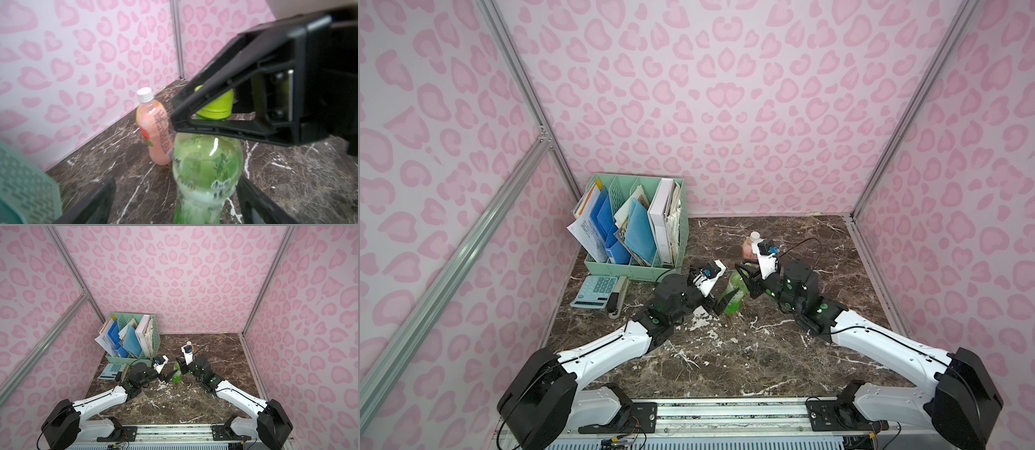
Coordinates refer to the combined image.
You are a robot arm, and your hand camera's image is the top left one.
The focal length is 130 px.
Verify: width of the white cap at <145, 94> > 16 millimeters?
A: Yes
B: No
A
